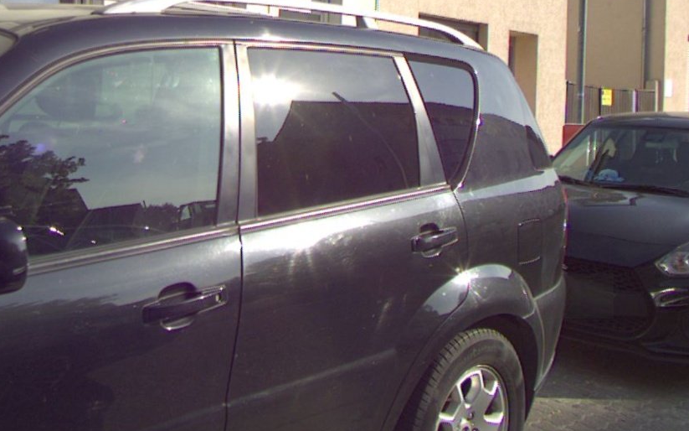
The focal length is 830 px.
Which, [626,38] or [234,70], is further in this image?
[626,38]

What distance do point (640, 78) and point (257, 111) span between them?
1861 centimetres

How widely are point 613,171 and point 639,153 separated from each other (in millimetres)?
1191

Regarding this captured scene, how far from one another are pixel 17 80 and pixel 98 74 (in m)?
0.19

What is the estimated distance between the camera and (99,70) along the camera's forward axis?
1.91 meters

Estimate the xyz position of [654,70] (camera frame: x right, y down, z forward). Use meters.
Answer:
(6.38, -3.05, 19.32)

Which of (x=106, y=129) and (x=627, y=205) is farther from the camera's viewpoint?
(x=627, y=205)

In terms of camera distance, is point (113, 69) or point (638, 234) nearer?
point (113, 69)

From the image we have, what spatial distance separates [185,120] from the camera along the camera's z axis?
2138 mm

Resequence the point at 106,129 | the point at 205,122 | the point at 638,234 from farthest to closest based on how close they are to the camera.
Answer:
the point at 638,234
the point at 205,122
the point at 106,129

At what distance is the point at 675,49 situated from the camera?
19.2 metres

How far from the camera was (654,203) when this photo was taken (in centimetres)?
549

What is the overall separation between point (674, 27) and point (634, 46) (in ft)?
2.70

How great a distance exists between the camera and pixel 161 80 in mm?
2192

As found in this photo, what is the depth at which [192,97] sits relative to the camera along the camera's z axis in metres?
2.22

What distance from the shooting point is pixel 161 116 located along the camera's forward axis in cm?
204

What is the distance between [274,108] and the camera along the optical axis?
2290 millimetres

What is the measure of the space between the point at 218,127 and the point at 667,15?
18.7 metres

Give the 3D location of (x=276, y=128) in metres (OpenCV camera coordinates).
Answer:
(-0.19, -0.23, 2.28)

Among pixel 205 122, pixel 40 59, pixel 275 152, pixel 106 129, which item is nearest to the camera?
pixel 40 59

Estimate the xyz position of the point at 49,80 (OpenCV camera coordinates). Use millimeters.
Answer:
(-658, -288, 1773)

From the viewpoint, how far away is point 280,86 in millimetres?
2377

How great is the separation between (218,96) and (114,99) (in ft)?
1.32
